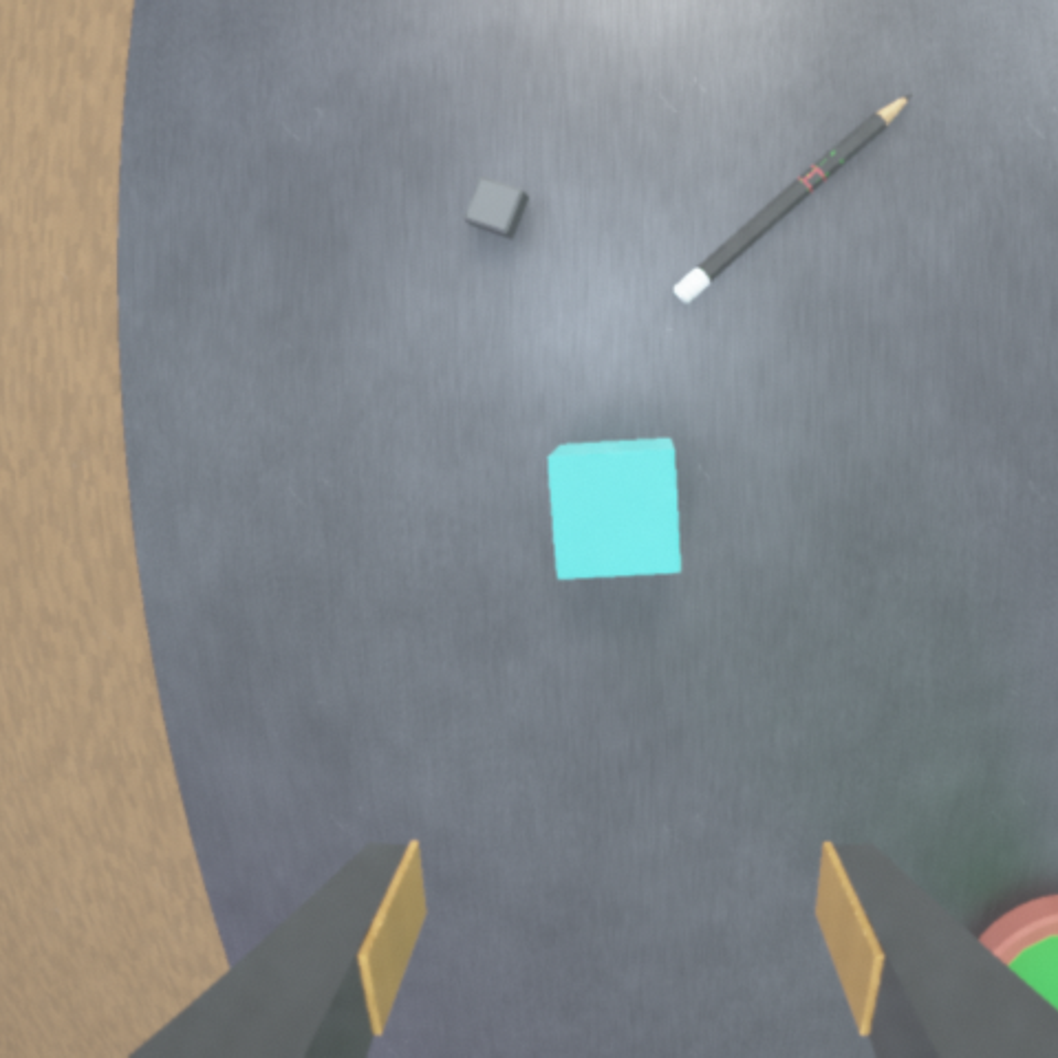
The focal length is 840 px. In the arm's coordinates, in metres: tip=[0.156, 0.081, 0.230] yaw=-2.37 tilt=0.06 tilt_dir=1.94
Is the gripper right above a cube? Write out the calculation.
Cube: at (497, 208)
Going straight down, the gripper lands at: (635, 544)
Offset right in the image ≈ -0.056 m
Offset up in the image ≈ 0.130 m
Image right, in the arm's axes = (cos(yaw), sin(yaw)) = (cos(-2.37), sin(-2.37)) = (-0.717, -0.697)
Image up, in the arm's axes = (-sin(yaw), cos(yaw)) = (0.697, -0.717)
Move = offset right × image right + offset up × image up = -0.056 × (-0.717, -0.697) + 0.130 × (0.697, -0.717) = (0.131, -0.054) m
Goal = tip + move = (0.156, 0.081) + (0.131, -0.054) = (0.287, 0.027) m
Distance to move = √(0.131² + (-0.054)²) = 0.142 m
Lined up (within 0.02 m)? 0.142 ≥ 0.02, so no
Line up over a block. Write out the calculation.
Block: at (616, 508)
Going straight down, the gripper lands at: (635, 544)
Offset right in the image ≈ -0.007 m
Offset up in the image ≈ 0.014 m
Image right, in the arm's axes = (cos(yaw), sin(yaw)) = (cos(-2.37), sin(-2.37)) = (-0.717, -0.697)
Image up, in the arm's axes = (-sin(yaw), cos(yaw)) = (0.697, -0.717)
Move = offset right × image right + offset up × image up = -0.007 × (-0.717, -0.697) + 0.014 × (0.697, -0.717) = (0.015, -0.005) m
Goal = tip + move = (0.156, 0.081) + (0.015, -0.005) = (0.171, 0.076) m
Distance to move = √(0.015² + (-0.005)²) = 0.016 m
Lined up already (within 0.02 m)? 0.016 < 0.02, so yes
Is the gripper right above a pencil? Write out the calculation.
Pencil: at (785, 201)
Going straight down, the gripper lands at: (635, 544)
Offset right in the image ≈ 0.060 m
Offset up in the image ≈ 0.137 m
Image right, in the arm's axes = (cos(yaw), sin(yaw)) = (cos(-2.37), sin(-2.37)) = (-0.717, -0.697)
Image up, in the arm's axes = (-sin(yaw), cos(yaw)) = (0.697, -0.717)
Move = offset right × image right + offset up × image up = 0.060 × (-0.717, -0.697) + 0.137 × (0.697, -0.717) = (0.052, -0.140) m
Goal = tip + move = (0.156, 0.081) + (0.052, -0.140) = (0.208, -0.059) m
Distance to move = √(0.052² + (-0.140)²) = 0.149 m
Lined up (within 0.02 m)? 0.149 ≥ 0.02, so no
